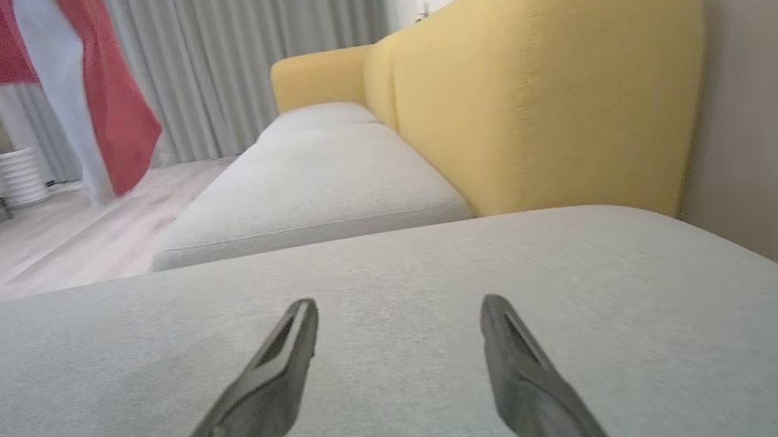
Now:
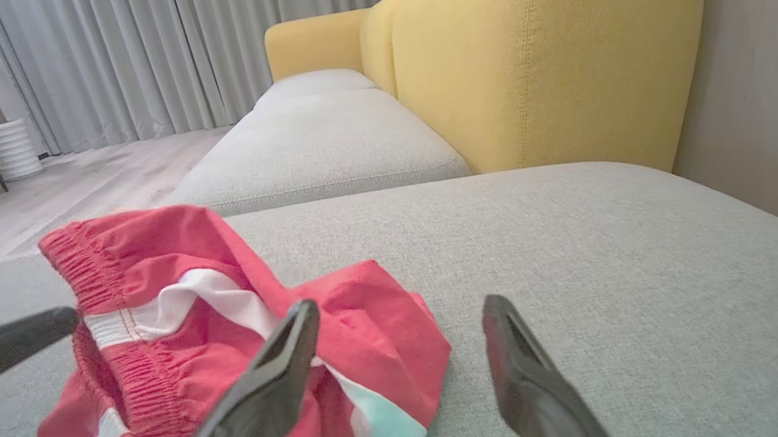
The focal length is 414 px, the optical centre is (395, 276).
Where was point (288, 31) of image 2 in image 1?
[293, 66]
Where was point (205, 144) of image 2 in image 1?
[210, 174]
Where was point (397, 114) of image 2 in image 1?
[397, 151]
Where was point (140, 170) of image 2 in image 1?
[144, 199]
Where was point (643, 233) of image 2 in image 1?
[649, 292]
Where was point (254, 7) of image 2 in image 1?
[261, 43]
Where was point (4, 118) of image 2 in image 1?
[13, 146]
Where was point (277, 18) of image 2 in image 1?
[282, 50]
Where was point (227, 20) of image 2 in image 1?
[235, 55]
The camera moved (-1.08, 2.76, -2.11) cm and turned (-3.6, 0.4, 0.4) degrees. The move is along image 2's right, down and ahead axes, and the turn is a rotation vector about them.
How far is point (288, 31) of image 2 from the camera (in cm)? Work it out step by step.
Same point in image 1: (293, 66)
Lens distortion: small
Without the rotation = (293, 66) rotated by (3.6, -0.4, -0.4) degrees = (285, 33)
Parallax in x = 285 - 288 = -3 px, too small to triangulate
Depth by eye ≈ 271.3 cm
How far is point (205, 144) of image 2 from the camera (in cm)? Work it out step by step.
Same point in image 1: (210, 174)
Lens distortion: small
Without the rotation = (210, 174) rotated by (3.6, -0.4, -0.4) degrees = (202, 147)
Parallax in x = 202 - 205 = -3 px, too small to triangulate
Depth by eye ≈ 292.9 cm
